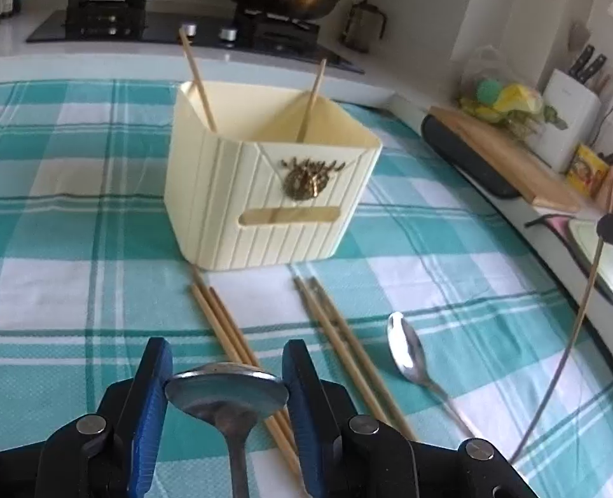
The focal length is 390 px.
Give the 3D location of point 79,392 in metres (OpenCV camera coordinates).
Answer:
(-0.140, 0.093, 0.207)

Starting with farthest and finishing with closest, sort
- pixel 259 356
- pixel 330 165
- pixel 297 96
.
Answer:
pixel 297 96
pixel 330 165
pixel 259 356

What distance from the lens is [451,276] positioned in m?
0.444

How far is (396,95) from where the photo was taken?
82.6 centimetres

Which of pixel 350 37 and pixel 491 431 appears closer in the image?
pixel 491 431

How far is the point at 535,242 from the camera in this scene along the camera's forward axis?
0.557 metres

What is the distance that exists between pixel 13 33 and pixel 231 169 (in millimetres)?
742

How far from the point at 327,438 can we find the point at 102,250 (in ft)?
0.960

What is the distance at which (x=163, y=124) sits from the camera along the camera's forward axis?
1.662 feet

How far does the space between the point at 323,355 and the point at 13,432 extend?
0.228 m

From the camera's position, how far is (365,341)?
0.325 metres

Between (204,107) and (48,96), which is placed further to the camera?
(48,96)

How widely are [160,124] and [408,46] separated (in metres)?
0.885

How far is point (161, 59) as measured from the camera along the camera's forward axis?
58.6cm

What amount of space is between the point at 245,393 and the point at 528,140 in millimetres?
1096

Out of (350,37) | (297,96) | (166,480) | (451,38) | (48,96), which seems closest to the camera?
(166,480)

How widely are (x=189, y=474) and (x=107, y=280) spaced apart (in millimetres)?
165

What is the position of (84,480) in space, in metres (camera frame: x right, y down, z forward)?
(-0.034, 0.039, 0.049)

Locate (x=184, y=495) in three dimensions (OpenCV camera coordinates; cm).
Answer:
(-6.3, 14.3, 18.6)

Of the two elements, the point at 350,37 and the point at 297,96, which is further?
the point at 350,37

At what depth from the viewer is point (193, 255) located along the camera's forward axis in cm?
31.9

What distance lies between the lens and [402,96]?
816 mm

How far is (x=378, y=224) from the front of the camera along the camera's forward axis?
47.3 cm
